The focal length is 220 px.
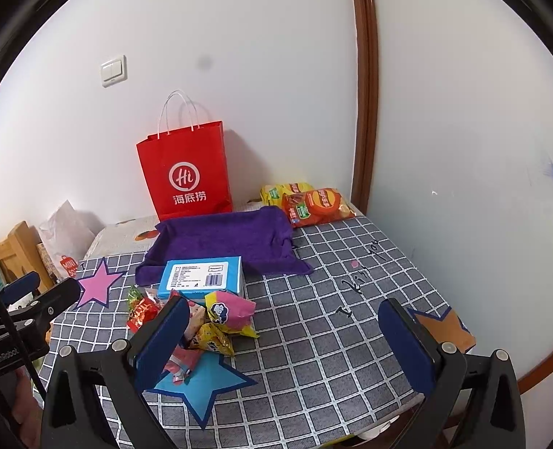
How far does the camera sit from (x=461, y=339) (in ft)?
0.864

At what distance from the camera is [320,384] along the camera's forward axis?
0.850 feet

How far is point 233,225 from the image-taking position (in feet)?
1.967

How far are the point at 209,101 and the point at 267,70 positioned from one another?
0.195 meters

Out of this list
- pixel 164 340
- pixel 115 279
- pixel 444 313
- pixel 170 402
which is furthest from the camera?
pixel 115 279

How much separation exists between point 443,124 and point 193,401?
0.747 metres

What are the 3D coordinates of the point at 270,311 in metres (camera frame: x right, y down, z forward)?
(-0.011, 0.155, 0.377)

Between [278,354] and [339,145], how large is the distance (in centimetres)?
67.9

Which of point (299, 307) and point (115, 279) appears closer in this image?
point (299, 307)

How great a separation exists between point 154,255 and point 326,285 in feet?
1.300

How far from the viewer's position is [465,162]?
357mm

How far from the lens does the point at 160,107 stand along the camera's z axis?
20.85 inches

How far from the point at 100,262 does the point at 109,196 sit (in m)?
0.259

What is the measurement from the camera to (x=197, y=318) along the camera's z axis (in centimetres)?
30.7

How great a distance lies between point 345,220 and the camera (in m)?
0.615

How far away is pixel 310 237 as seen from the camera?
552 millimetres

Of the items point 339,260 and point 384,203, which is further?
point 384,203

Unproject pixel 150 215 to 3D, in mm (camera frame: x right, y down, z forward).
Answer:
(-442, -35, 693)

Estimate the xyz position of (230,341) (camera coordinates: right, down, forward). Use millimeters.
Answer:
(-77, 190, 325)

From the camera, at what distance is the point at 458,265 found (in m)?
0.421

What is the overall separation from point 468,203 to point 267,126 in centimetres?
59.8

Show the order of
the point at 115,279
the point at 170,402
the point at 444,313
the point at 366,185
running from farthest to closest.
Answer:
1. the point at 366,185
2. the point at 115,279
3. the point at 444,313
4. the point at 170,402

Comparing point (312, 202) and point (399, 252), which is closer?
point (399, 252)
